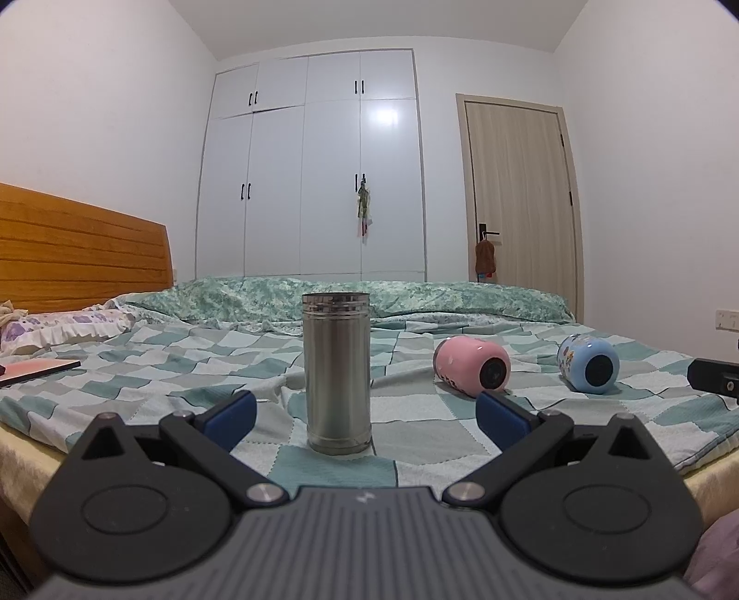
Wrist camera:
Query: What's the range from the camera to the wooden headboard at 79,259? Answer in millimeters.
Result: The depth is 1173 mm.
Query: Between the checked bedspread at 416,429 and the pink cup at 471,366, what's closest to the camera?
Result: The checked bedspread is in front.
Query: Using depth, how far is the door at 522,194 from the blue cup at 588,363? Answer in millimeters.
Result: It comes to 2262 mm.
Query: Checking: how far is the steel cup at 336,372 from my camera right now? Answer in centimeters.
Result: The steel cup at 336,372 sits about 29.7 cm away.
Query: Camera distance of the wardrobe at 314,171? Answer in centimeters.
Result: Close to 237.5 cm.
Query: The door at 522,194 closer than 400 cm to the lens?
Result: Yes
